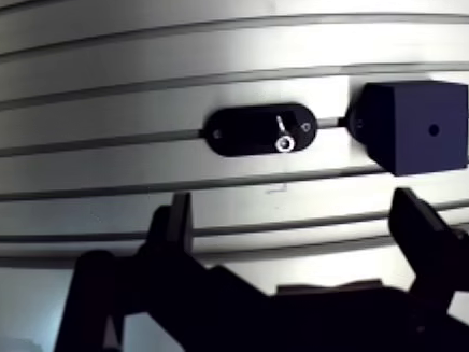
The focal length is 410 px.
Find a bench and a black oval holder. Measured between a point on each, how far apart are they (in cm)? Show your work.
Bench: pixel (89, 76), depth: about 38.2 cm
Black oval holder: pixel (245, 132), depth: about 37.2 cm
Gap across the image: about 15.9 cm
Depth gap = 38.2 - 37.2 = 1.0 cm
Total distance = sqrt(gap across the image^2 + depth gap^2) = sqrt(15.9^2 + 1.0^2) = 15.9 cm
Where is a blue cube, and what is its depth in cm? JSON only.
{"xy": [422, 125], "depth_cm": 31.2}
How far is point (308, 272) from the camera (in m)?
0.407
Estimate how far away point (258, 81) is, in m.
0.379
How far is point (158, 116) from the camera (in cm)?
38.8
